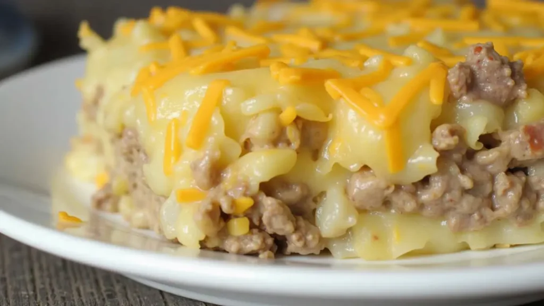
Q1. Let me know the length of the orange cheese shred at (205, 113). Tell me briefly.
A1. About 0.6in.

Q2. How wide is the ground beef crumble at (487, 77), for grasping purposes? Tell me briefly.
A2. 0.7in

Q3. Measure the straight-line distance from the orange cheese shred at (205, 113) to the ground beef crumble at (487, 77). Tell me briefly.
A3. About 2.4in, straight-line.

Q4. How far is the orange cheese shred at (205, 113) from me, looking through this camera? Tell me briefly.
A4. Looks like 9.4in.

